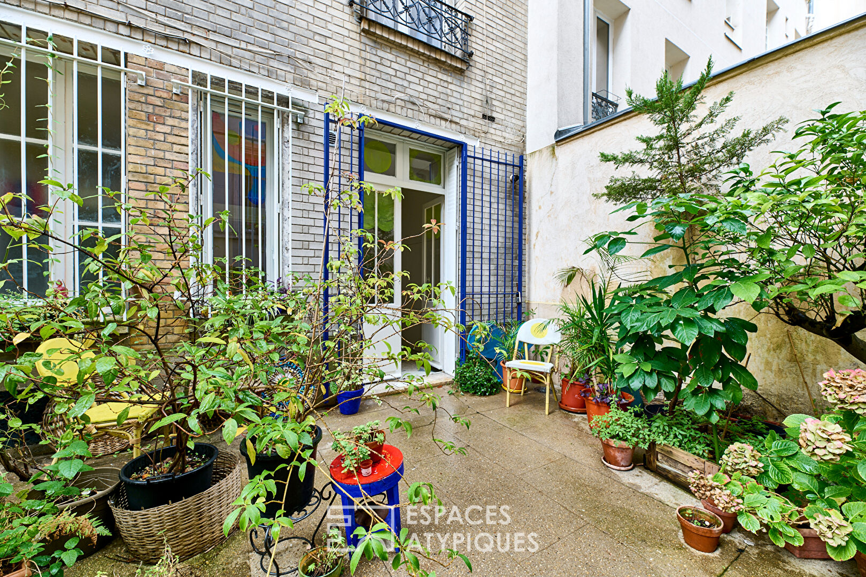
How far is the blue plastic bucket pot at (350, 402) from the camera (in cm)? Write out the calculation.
Endpoints: (350, 390), (350, 414)
True span ≈ 23.8 cm
Span in pixels = 414 - 390 = 24 px
Focal length ≈ 350 px
Depth = focal length * true span / span in pixels = 350 * 23.8 / 24 = 347.1 cm
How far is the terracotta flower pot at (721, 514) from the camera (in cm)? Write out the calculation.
Endpoints: (701, 500), (736, 519)
True span ≈ 21.7 cm
Span in pixels = sqrt((736 - 701)^2 + (519 - 500)^2) = 40 px
Depth = focal length * true span / span in pixels = 350 * 21.7 / 40 = 189.9 cm
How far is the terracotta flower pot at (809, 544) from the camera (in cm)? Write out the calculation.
Endpoints: (784, 546), (826, 548)
True span ≈ 20.9 cm
Span in pixels = sqrt((826 - 784)^2 + (548 - 546)^2) = 42 px
Depth = focal length * true span / span in pixels = 350 * 20.9 / 42 = 174.2 cm
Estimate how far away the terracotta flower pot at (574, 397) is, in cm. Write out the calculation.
Endpoints: (568, 379), (568, 411)
True span ≈ 33.4 cm
Span in pixels = 411 - 379 = 32 px
Depth = focal length * true span / span in pixels = 350 * 33.4 / 32 = 365.3 cm
